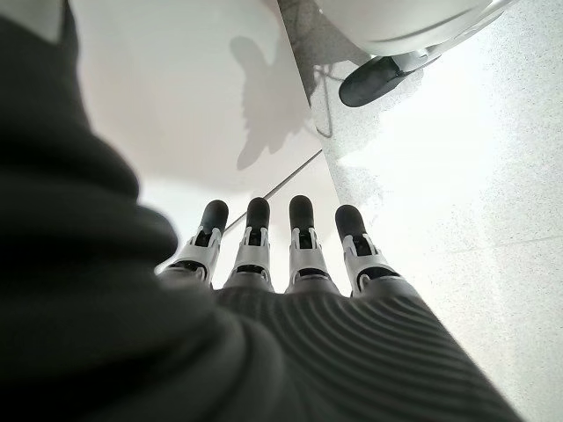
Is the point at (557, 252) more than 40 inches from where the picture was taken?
No

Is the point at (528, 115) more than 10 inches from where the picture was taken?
Yes

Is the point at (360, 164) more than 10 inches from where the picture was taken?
Yes

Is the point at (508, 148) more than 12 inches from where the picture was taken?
Yes

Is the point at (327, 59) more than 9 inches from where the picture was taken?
Yes

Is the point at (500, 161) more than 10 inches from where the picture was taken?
Yes

